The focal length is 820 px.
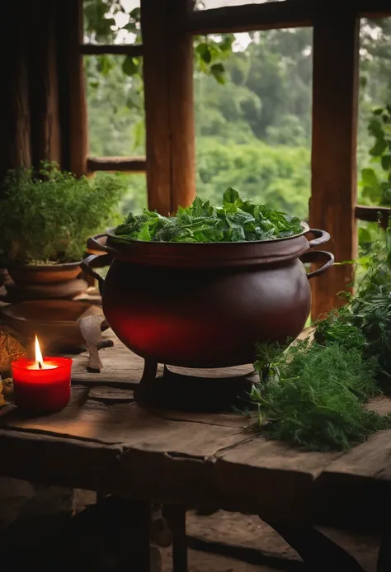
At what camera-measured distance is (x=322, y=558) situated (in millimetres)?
2350

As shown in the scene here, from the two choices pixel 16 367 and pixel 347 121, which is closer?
pixel 16 367

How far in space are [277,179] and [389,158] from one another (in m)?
3.87

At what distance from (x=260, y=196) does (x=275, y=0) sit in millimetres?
4459

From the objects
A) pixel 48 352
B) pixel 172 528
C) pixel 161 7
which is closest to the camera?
pixel 172 528

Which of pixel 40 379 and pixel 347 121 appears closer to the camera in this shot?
pixel 40 379

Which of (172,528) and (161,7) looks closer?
(172,528)

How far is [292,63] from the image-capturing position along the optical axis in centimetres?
723

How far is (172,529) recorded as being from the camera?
2582 mm

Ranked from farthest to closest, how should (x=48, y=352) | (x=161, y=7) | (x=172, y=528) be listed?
(x=161, y=7) > (x=48, y=352) > (x=172, y=528)

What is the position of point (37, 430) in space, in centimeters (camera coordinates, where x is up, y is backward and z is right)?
(-39, -223, -43)

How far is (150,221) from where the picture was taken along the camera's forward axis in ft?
7.76

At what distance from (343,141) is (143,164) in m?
1.03

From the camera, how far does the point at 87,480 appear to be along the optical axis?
7.04ft

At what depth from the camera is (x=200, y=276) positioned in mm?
2195

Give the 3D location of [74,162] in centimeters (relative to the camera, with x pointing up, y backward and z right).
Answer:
(62, -411, -61)

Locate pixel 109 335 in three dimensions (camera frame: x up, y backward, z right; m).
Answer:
(-0.20, -3.24, -0.34)

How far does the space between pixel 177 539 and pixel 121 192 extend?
1569mm

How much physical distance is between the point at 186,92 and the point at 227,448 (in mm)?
2149

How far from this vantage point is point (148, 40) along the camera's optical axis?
12.3 feet

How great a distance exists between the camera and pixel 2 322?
3.20m

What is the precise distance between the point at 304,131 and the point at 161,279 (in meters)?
5.72

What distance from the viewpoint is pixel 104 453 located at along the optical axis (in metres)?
2.10
